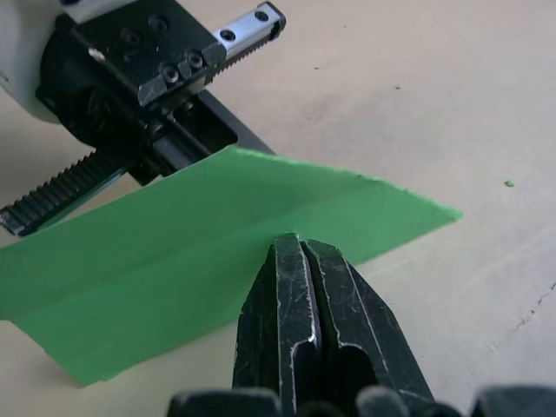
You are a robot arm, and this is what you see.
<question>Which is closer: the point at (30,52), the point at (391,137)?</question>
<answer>point at (30,52)</answer>
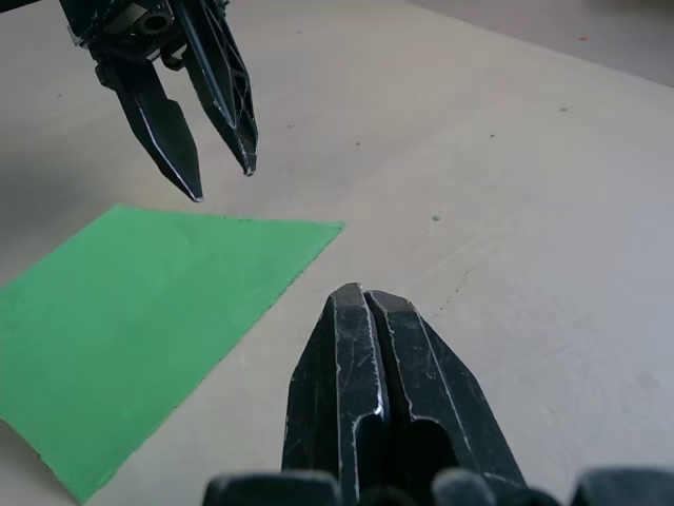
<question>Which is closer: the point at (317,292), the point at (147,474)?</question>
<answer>point at (147,474)</answer>
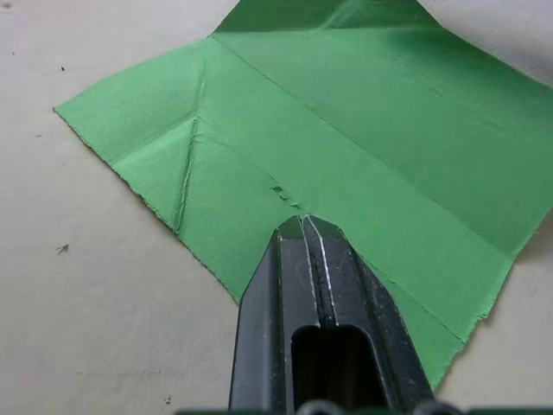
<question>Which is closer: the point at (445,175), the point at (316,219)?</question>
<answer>point at (316,219)</answer>
